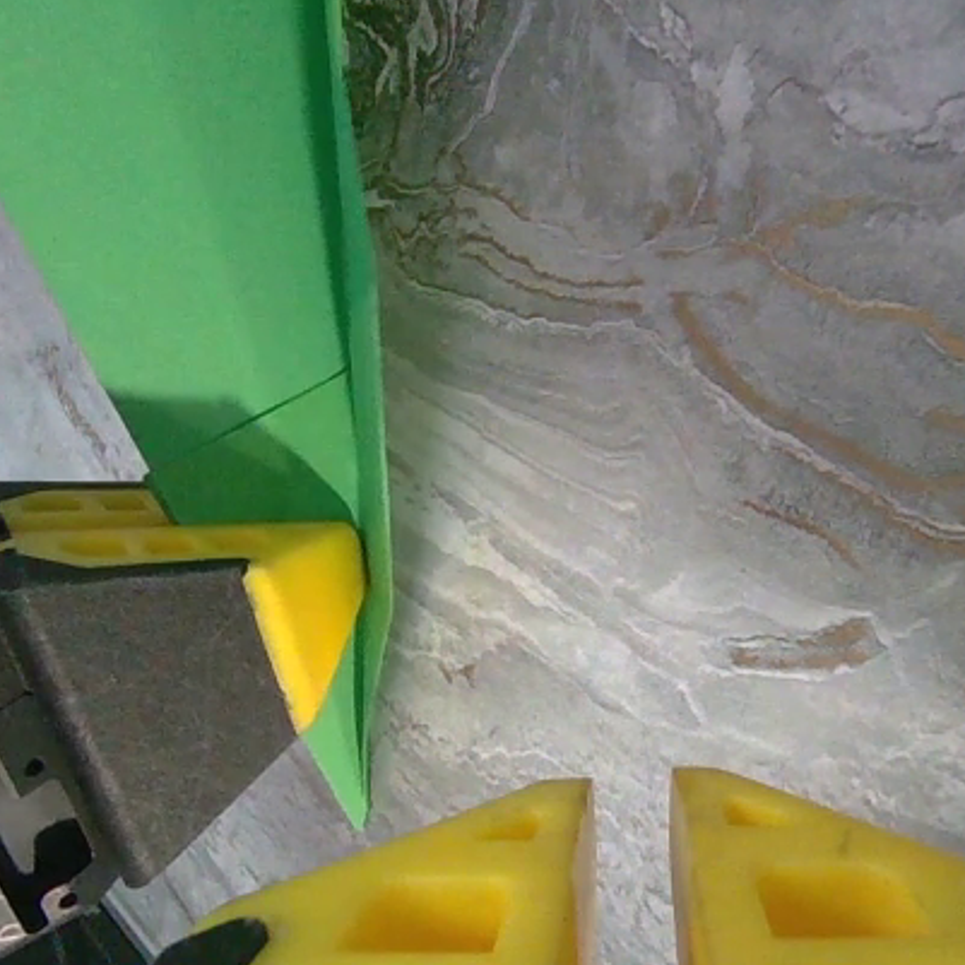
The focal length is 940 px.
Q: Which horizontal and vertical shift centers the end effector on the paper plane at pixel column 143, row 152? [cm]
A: 7.4cm to the left, 5.4cm up
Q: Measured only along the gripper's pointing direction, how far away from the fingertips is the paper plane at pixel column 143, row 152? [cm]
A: 8.0cm
